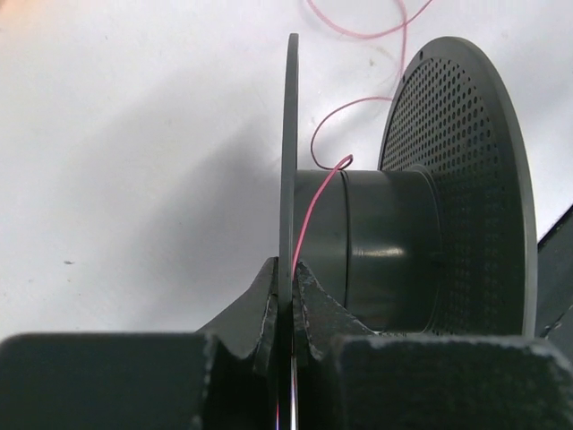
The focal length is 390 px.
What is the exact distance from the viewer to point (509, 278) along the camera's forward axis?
0.119 m

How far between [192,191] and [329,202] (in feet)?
0.558

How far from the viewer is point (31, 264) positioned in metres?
0.293

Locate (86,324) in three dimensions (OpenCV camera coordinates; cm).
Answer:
(-15.3, 8.4, 29.8)

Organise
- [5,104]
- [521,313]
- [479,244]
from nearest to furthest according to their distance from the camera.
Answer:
[521,313] → [479,244] → [5,104]

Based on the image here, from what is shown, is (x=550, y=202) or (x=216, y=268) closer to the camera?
(x=216, y=268)

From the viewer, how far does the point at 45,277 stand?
29.4 centimetres

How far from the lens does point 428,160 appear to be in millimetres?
178

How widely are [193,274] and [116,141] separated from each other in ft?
0.395

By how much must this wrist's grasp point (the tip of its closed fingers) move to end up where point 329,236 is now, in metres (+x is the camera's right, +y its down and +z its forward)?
(0.017, -0.011, 0.016)

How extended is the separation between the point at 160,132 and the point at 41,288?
5.86 inches

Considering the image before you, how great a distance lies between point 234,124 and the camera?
322mm

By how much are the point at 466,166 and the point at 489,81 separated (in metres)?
0.031

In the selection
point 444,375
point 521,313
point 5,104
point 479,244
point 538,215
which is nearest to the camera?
point 444,375

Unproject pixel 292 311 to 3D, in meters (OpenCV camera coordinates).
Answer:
(0.001, 0.024, 0.098)

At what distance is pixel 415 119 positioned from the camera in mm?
192

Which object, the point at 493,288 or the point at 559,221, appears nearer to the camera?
the point at 493,288

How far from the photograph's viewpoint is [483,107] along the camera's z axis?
0.454ft

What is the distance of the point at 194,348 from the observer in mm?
33

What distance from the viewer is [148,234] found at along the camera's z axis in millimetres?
308

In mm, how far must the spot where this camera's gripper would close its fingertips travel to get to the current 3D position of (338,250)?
26

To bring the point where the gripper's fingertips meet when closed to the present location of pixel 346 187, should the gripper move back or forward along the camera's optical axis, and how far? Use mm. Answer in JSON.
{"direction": "forward", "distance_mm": 29}

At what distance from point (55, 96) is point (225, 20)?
147mm

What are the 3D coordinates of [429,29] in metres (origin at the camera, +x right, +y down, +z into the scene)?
(0.132, -0.172, 0.356)

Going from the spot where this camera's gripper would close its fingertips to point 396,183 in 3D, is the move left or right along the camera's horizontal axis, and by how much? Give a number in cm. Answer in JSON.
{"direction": "right", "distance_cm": 5.0}

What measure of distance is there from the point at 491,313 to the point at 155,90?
0.287 meters

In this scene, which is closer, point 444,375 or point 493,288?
point 444,375
